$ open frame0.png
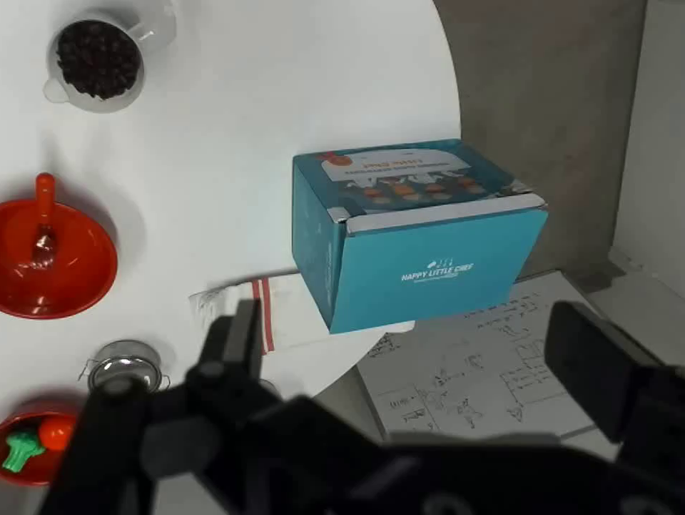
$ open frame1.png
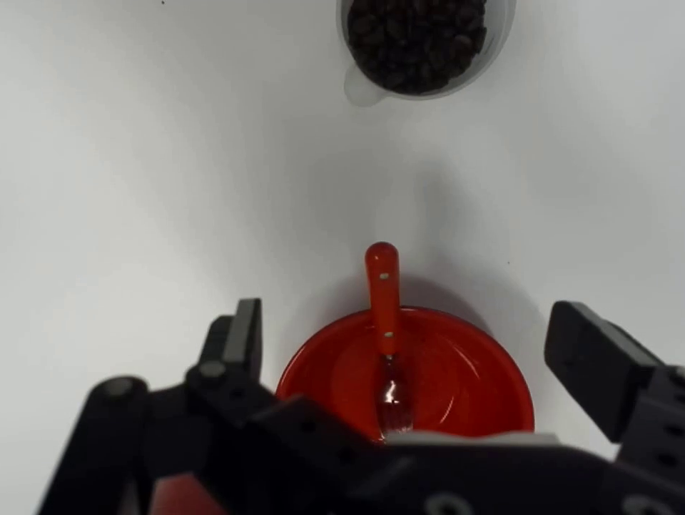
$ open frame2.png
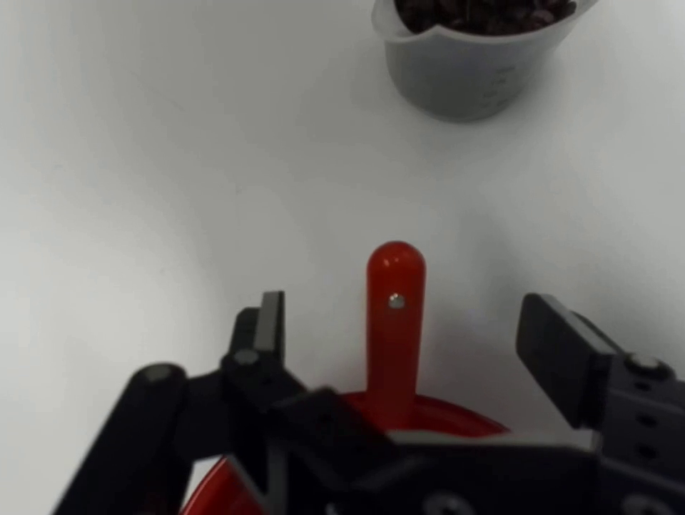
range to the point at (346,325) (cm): 24.7
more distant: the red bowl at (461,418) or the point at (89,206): point at (89,206)
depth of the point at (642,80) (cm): 25.5
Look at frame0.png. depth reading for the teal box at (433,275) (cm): 57.9
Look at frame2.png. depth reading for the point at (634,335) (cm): 23.8
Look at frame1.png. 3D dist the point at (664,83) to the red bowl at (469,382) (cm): 22.3
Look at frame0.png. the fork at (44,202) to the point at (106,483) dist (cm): 49.8
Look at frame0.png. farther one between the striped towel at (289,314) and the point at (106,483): striped towel at (289,314)
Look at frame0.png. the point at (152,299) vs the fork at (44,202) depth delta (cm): 20.0
